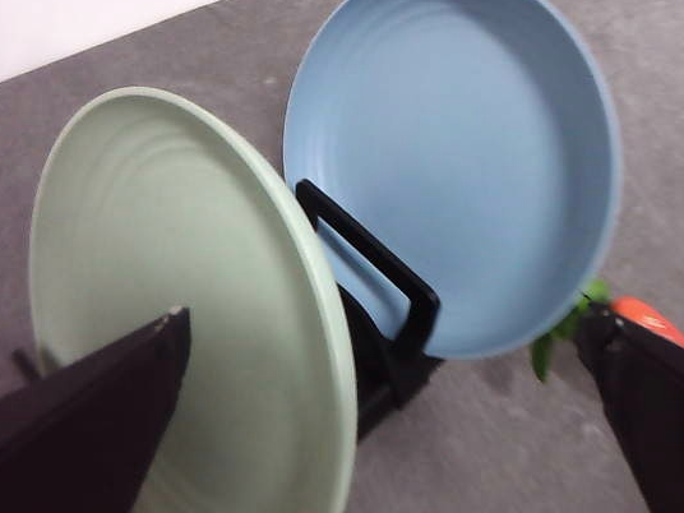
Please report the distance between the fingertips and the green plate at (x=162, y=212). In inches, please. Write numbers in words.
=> six inches
